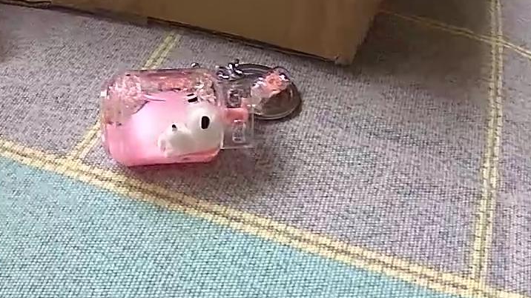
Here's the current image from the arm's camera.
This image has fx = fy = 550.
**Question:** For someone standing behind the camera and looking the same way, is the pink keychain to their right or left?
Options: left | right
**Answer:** left

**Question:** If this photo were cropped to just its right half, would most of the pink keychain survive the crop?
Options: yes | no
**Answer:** no

